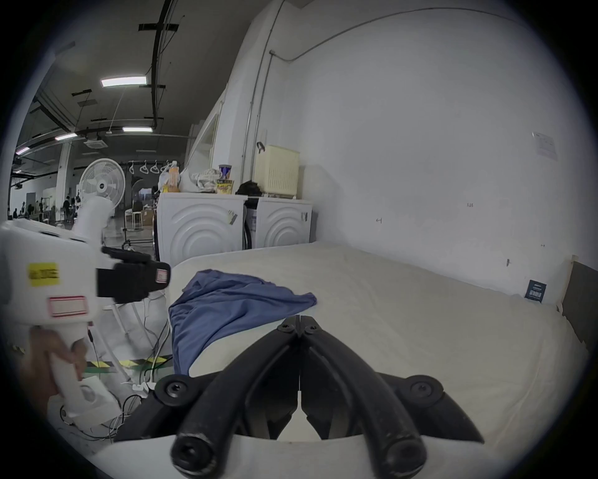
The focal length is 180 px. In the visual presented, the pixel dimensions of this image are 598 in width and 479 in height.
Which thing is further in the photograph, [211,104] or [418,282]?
[211,104]

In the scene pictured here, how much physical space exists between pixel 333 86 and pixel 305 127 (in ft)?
1.894

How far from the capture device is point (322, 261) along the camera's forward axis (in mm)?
937

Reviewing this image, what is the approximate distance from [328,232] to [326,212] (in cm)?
19.1

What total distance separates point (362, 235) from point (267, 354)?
1.389m

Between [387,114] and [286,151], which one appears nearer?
[387,114]

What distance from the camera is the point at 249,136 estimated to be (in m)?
1.882

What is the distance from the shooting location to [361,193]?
4.396 ft

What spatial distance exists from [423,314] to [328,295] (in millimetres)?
338

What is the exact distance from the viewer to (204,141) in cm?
361.8

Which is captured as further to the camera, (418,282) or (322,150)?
(322,150)

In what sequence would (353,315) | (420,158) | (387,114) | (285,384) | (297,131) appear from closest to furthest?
(285,384) < (353,315) < (420,158) < (387,114) < (297,131)

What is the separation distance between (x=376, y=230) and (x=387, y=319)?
92.7cm

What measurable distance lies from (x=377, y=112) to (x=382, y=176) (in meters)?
0.571

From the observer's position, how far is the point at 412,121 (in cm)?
91.7

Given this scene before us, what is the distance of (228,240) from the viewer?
1110mm

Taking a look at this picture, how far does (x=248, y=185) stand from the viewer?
1.440 metres

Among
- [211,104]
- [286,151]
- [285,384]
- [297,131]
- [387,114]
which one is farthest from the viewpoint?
[211,104]

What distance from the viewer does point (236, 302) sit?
0.461m

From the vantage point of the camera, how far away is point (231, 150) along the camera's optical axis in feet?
5.928

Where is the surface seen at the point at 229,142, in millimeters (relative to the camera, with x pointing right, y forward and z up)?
(-826, 1798, 1146)

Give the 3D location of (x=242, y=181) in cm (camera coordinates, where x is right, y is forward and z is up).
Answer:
(-67.5, 197.6, 69.2)

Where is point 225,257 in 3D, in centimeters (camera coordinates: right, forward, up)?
(-38.2, 87.0, -9.4)
